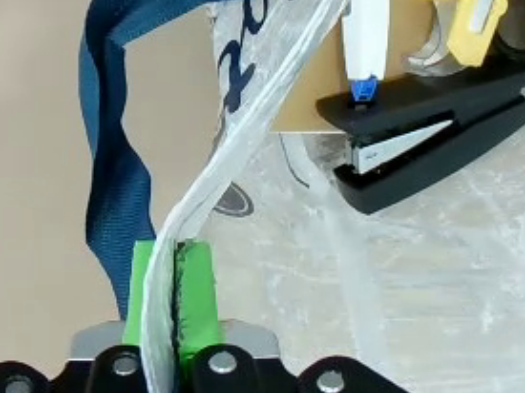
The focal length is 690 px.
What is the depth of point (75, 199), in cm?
38.4
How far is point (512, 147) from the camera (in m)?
0.334
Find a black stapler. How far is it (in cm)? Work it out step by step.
Location: (426, 124)
Edge pixels: (422, 77), (449, 174)
Size in pixels = √((449 − 422)² + (174 − 77)²) = 101 px
Physical size ≈ 5.0 cm
Depth = focal length × physical size / size in pixels = 690 × 5.0 / 101 = 34.2 cm
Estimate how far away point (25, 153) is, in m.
0.378
